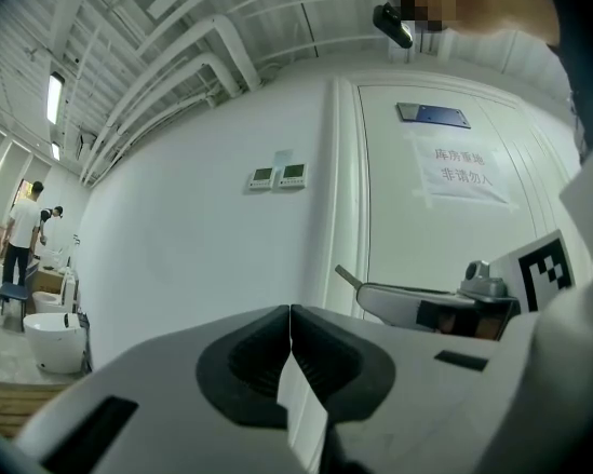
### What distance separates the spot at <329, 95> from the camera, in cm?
Approx. 56.6 cm

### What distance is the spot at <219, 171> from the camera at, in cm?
Approx. 61.3 cm

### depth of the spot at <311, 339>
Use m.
Approx. 0.082 m

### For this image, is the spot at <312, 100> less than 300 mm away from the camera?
No

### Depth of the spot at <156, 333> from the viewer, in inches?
Approx. 18.6 in

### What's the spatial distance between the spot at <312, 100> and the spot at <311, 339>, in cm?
Approx. 83.2 cm

